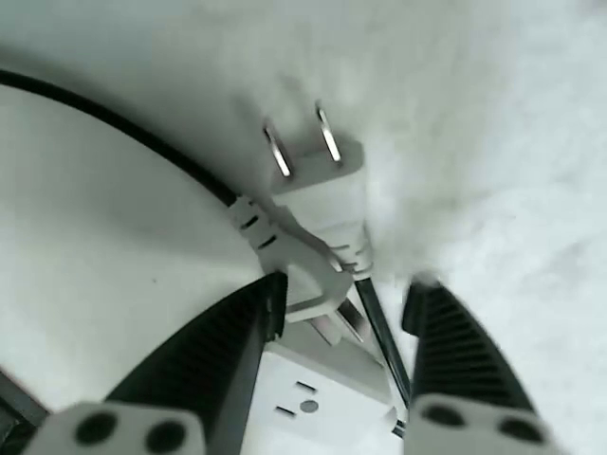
between pixel <424, 421> and pixel <292, 134> which is further from camera
Pixel <292, 134>
am i right that pixel <138, 356> is further from camera than pixel <176, 202>
(yes/no)
Yes
What's the depth of pixel <397, 345> in this frame?
Around 13.4cm
How far is pixel <292, 134> to pixel <162, 273>?
Around 5.6cm
Depth of pixel <386, 193> from the viewer?
Around 10.3cm
